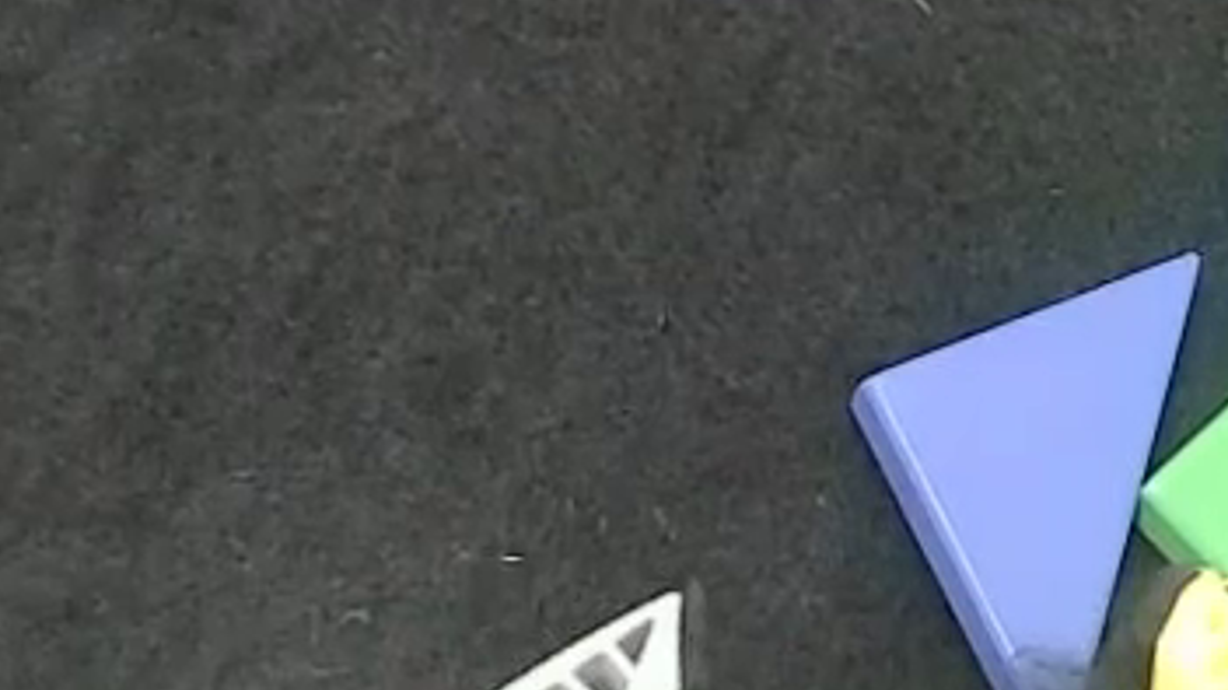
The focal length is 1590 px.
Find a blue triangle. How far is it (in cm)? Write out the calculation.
Location: (1009, 436)
Opposite edges: (873, 449), (1133, 519)
Size in the image = √((1133 - 873)² + (519 - 449)²) = 269 px
Actual size ≈ 3.0 cm
Distance = focal length · actual size / size in the image = 1590 · 3.0 / 269 = 17.7 cm
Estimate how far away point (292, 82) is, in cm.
19.1
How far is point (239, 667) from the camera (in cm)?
16.6
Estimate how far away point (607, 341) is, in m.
0.186
